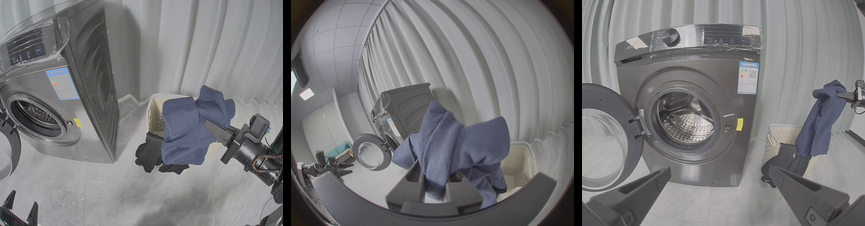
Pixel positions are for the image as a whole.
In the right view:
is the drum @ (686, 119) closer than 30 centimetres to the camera No.
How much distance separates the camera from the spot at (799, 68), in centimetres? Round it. Approximately 77 centimetres.
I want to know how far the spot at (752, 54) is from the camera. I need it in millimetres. About 309 millimetres.
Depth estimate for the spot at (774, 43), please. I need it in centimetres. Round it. That's 73 centimetres.
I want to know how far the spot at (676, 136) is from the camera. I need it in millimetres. Its depth is about 546 millimetres.
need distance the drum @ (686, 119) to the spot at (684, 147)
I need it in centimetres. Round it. They're about 26 centimetres apart.
